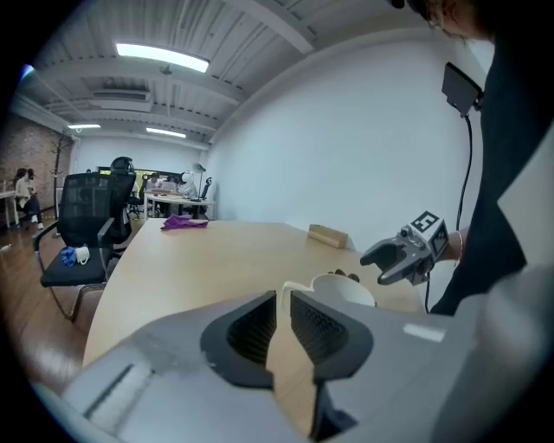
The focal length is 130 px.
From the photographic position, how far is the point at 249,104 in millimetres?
1810

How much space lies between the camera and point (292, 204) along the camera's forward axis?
3.548 feet

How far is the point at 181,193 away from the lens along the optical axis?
7.255 ft

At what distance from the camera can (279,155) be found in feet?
4.000

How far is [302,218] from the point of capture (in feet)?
3.268

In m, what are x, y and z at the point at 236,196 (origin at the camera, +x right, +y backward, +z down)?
(-0.629, -1.886, -0.389)

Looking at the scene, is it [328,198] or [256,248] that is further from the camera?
[328,198]

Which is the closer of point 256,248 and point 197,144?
point 256,248

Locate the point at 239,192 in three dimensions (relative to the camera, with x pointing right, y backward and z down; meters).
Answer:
(-0.571, -1.826, -0.440)

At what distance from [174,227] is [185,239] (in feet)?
0.468

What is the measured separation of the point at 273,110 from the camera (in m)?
1.310

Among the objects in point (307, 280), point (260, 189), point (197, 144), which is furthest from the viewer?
point (197, 144)

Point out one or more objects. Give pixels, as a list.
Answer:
- mug (346, 288)

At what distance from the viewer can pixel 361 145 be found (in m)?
0.647

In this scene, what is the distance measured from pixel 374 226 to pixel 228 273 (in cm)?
72.9

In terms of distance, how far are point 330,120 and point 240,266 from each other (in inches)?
43.25

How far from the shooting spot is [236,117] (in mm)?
2183

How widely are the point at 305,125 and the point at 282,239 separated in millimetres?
994
